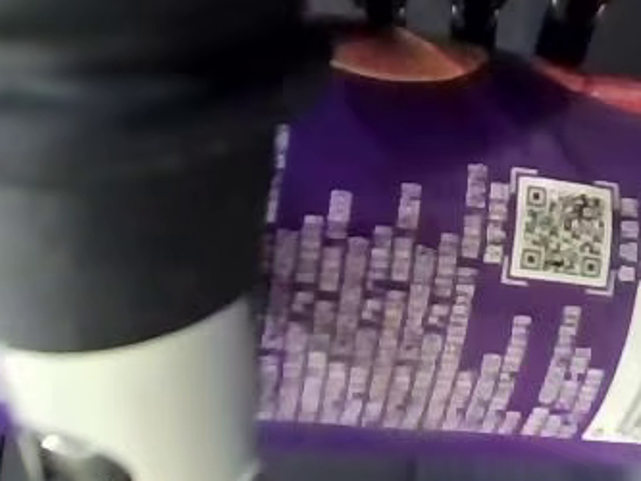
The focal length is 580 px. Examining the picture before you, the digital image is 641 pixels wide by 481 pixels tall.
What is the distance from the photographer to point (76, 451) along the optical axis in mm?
73

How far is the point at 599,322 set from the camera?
8.1cm

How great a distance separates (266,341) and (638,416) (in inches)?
2.25

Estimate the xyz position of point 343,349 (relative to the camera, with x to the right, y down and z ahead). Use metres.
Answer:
(0.003, 0.015, 0.083)

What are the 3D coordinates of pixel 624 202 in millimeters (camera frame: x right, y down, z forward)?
(44, -5, 81)

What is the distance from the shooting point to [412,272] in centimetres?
7.9

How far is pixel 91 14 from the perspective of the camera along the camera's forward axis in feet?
0.151

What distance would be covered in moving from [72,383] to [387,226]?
4.1 cm

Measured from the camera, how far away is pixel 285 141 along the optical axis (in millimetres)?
79

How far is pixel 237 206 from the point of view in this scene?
0.207 feet

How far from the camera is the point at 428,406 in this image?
3.37 inches

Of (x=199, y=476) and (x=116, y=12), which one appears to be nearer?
(x=116, y=12)

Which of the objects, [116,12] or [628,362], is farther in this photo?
[628,362]

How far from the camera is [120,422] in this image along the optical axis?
7.1cm

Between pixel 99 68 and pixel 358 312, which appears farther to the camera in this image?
pixel 358 312

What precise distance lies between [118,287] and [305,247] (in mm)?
25

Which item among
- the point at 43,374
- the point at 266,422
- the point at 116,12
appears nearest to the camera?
the point at 116,12

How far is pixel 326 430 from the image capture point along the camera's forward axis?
90mm

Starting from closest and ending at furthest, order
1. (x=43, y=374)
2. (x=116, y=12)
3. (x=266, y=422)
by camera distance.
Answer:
(x=116, y=12) → (x=43, y=374) → (x=266, y=422)

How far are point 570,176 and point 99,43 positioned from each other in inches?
2.49

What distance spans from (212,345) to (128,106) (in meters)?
0.030

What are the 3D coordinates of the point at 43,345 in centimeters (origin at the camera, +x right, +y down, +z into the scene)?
(-2.8, 1.1, 6.6)
